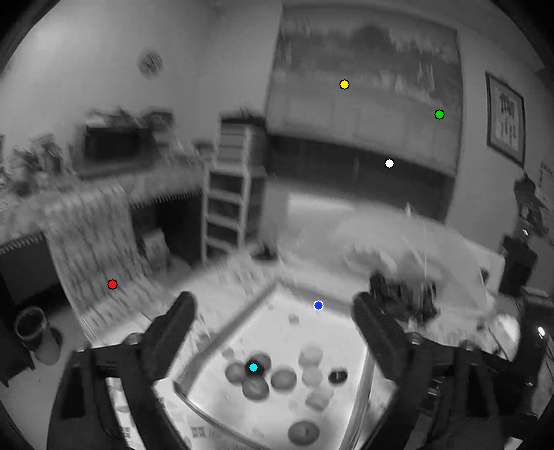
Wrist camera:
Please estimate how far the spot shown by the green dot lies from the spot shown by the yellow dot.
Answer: 73 cm.
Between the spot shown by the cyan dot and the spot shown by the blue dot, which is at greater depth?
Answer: The spot shown by the blue dot.
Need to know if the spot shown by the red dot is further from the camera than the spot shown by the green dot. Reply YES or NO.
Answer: NO.
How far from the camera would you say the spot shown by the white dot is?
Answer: 136 cm.
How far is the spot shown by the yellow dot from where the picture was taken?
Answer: 120 cm.
